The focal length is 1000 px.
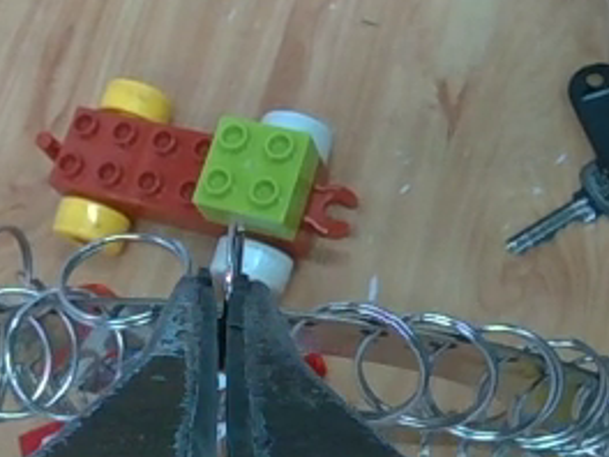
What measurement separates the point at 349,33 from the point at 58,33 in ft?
0.407

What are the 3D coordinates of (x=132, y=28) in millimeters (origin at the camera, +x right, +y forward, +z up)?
(-71, 406, 83)

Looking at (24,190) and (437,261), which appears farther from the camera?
(24,190)

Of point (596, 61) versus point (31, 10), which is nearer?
point (596, 61)

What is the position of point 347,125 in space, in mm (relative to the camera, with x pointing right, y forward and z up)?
(15, 373, 39)

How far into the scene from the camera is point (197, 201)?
12.66 inches

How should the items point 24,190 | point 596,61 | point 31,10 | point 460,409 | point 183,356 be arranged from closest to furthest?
point 183,356 → point 460,409 → point 596,61 → point 24,190 → point 31,10

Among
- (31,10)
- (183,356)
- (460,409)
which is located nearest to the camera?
(183,356)

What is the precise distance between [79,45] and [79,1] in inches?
0.85

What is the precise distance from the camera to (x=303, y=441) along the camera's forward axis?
0.090 m

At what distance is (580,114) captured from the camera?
35.1cm

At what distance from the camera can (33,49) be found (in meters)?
0.412

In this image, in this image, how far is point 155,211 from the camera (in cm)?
34.6

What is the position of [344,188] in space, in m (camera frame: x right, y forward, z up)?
(0.013, 0.341, 0.014)

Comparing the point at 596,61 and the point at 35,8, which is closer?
the point at 596,61

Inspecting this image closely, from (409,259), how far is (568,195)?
0.059 meters

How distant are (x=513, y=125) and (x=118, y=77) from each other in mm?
157

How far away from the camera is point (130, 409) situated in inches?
3.74

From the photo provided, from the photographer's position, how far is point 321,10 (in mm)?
391

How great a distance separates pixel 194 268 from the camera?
0.361 m

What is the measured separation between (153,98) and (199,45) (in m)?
0.042

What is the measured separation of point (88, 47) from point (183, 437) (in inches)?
13.42

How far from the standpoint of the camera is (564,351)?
0.330 metres
